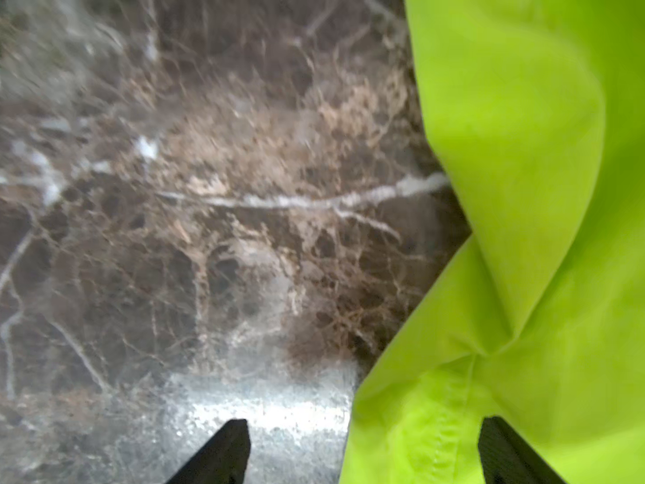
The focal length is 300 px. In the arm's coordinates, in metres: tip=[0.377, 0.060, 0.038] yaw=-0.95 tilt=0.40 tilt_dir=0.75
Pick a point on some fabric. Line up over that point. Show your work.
Fabric: pixel (599, 324)
Where the gripper would land: (366, 402)
Error right in the image ≈ 0.085 m
Error up in the image ≈ 0.030 m
Image right, in the arm's axes = (cos(yaw), sin(yaw)) = (cos(-0.95), sin(-0.95)) = (0.582, -0.813)
Image up, in the arm's axes = (-sin(yaw), cos(yaw)) = (0.813, 0.582)
Move = error right × image right + error up × image up = 0.085 × (0.582, -0.813) + 0.030 × (0.813, 0.582) = (0.074, -0.052) m
Target = tip + move = (0.377, 0.060) + (0.074, -0.052) = (0.451, 0.008) m
Distance to move = √(0.074² + (-0.052)²) = 0.090 m
Lined up before moving (within 0.02 m)? 0.090 ≥ 0.02, so no
